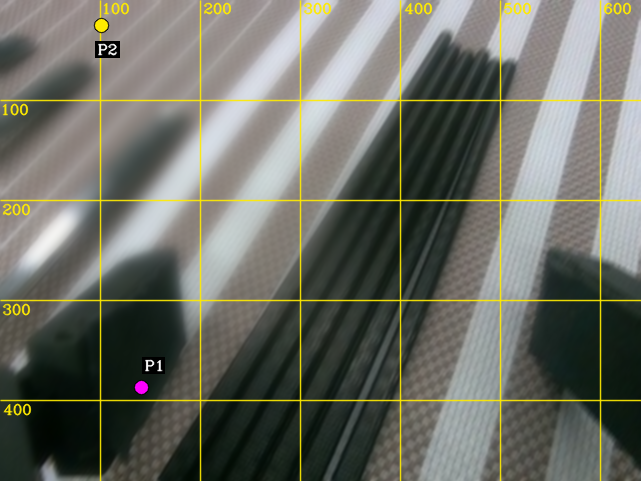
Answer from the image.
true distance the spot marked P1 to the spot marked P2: 14.1 cm
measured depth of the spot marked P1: 7.1 cm
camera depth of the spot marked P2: 15.6 cm
